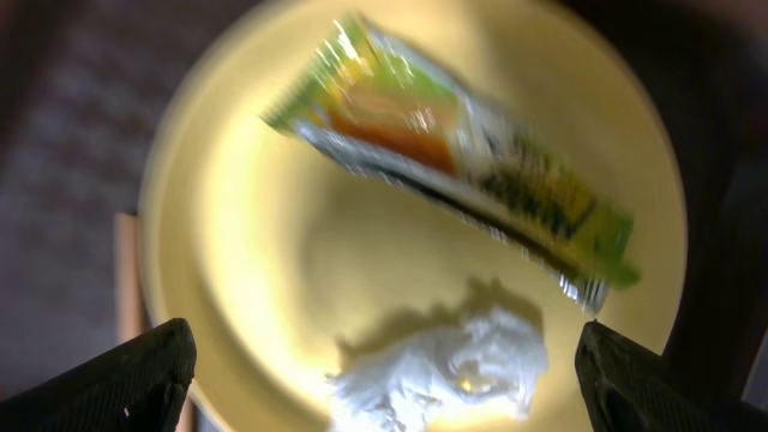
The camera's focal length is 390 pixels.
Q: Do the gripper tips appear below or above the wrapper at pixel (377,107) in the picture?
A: Below.
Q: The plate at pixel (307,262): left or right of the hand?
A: Left.
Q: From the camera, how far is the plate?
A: 5.8 in.
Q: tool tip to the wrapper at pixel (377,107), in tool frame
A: Left: 0.1 in; up: 1.9 in; forward: 2.8 in.
